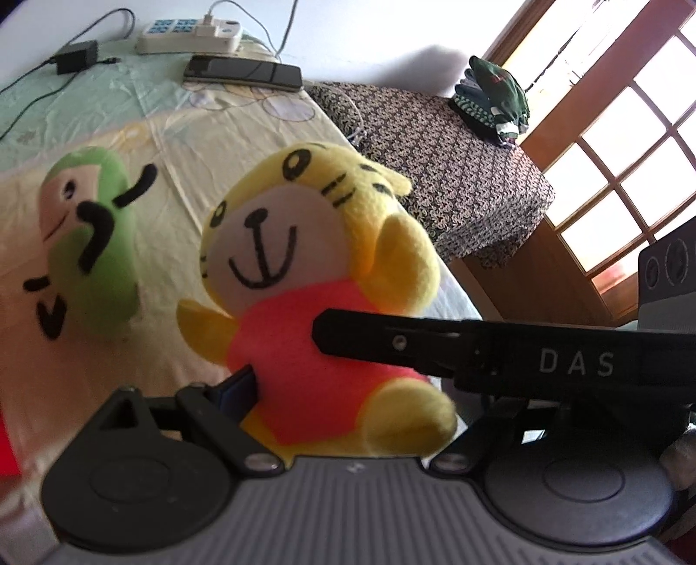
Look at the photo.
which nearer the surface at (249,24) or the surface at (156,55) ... surface at (156,55)
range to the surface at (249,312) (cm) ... 14
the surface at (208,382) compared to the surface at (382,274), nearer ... surface at (382,274)
